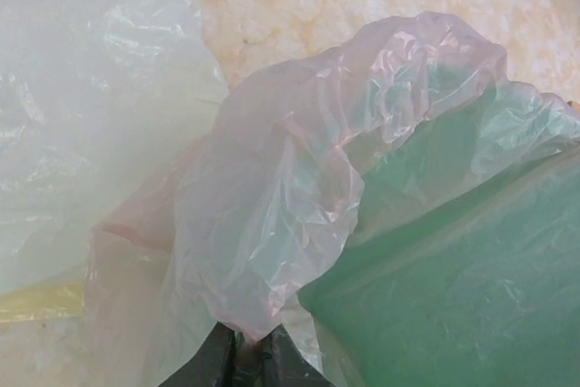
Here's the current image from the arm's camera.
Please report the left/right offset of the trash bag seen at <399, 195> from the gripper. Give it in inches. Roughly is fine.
Right: 3 in
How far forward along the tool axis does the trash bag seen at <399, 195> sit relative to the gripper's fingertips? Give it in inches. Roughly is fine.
4 in
